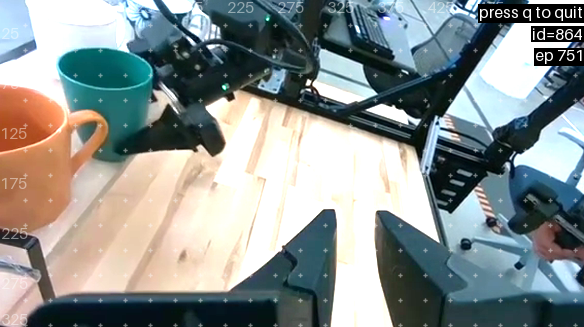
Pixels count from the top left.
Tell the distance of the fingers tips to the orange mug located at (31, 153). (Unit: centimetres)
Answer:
25.1
